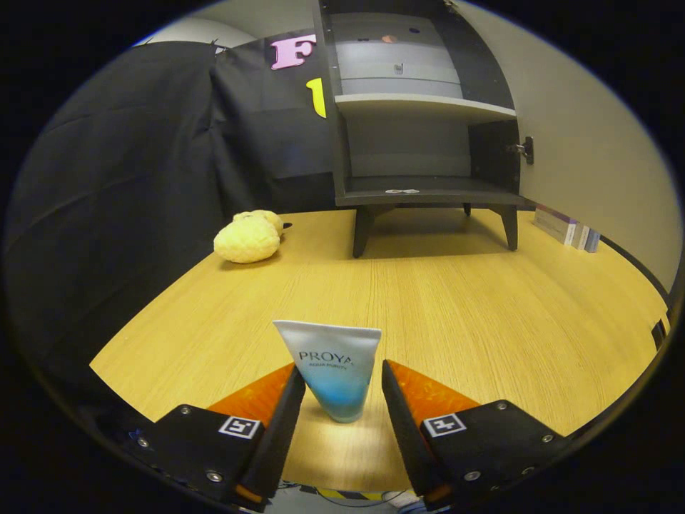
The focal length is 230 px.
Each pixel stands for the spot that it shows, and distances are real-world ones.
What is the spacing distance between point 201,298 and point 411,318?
0.315 meters

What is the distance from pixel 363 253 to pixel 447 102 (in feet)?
1.127

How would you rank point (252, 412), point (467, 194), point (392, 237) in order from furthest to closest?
point (392, 237) → point (467, 194) → point (252, 412)

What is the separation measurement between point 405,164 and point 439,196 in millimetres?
269

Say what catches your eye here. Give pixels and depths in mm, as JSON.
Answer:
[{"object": "yellow plush toy", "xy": [247, 239], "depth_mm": 388}, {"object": "counter", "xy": [454, 300], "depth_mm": 287}, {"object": "tube", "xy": [331, 368], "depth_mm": 108}, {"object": "cabinet", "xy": [419, 115], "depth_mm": 384}]

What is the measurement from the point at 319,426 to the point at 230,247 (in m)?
0.352

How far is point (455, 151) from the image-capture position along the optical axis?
1.630 ft

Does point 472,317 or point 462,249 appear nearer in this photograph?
point 472,317

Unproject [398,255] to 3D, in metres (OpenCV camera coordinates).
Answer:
(0.099, -0.003, 0.405)

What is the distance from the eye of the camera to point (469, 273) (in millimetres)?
337

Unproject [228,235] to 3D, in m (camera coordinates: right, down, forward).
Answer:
(-0.206, -0.047, 0.388)

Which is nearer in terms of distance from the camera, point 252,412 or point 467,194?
point 252,412

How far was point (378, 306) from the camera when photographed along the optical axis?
29.3 cm

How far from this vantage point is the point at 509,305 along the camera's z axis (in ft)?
0.848

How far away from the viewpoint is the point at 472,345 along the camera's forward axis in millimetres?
214

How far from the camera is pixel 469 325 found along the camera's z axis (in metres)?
0.241

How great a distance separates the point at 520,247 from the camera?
1.320 feet

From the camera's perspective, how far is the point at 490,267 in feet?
1.138
